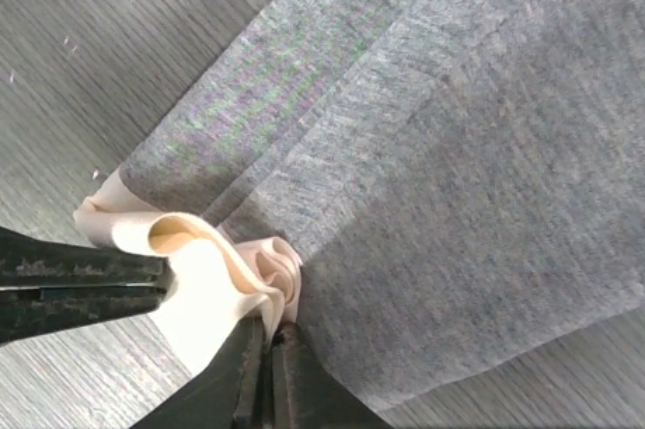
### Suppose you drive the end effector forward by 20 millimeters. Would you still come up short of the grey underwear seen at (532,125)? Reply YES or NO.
NO

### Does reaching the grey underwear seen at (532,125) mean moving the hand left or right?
right

